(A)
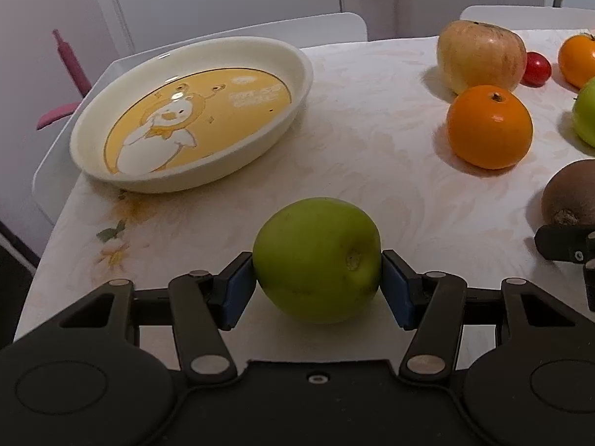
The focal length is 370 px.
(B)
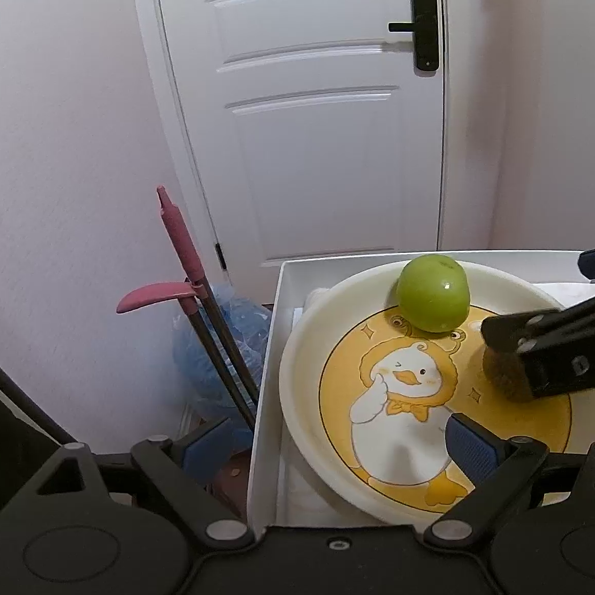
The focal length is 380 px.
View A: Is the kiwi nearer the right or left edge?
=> right
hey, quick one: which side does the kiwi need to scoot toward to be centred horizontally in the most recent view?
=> left
